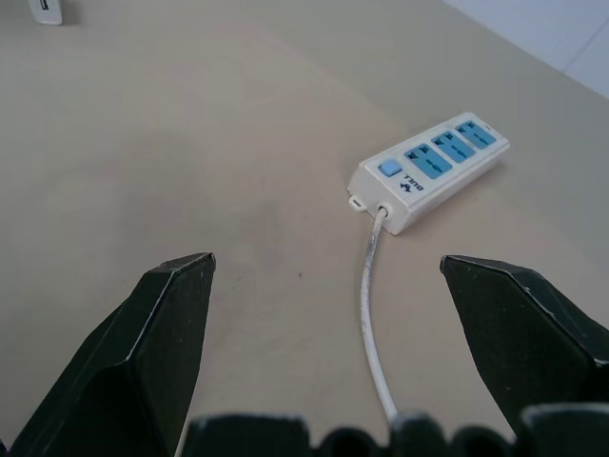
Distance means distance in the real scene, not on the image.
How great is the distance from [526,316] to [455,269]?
0.092 feet

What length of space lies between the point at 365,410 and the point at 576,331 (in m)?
0.163

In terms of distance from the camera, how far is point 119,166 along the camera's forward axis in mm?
267

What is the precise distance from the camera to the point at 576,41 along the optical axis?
517 millimetres

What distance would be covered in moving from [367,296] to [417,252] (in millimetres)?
60

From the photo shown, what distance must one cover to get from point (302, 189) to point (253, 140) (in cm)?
6.4

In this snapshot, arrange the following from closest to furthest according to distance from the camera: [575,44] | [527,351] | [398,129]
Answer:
[527,351]
[398,129]
[575,44]

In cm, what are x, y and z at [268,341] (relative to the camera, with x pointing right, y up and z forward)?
(-1.8, -6.5, 21.5)

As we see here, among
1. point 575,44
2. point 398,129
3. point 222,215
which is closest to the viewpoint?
point 222,215

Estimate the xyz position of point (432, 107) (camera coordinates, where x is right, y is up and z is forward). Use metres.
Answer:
(0.149, 0.136, 0.419)

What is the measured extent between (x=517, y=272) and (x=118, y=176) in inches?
10.11

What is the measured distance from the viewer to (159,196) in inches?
10.24

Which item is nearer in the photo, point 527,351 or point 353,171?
point 527,351

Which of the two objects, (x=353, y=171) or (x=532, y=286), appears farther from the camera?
(x=353, y=171)

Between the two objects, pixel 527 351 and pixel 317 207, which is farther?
pixel 317 207

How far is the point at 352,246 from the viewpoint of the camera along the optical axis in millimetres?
271

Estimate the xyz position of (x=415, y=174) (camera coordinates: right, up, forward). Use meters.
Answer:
(0.088, 0.040, 0.284)

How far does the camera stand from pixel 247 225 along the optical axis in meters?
0.263

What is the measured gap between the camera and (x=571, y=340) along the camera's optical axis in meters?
0.061

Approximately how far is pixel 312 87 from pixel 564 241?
280 millimetres

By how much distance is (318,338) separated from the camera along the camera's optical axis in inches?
8.78

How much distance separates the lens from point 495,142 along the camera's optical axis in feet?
1.133

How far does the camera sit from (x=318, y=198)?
0.292 meters
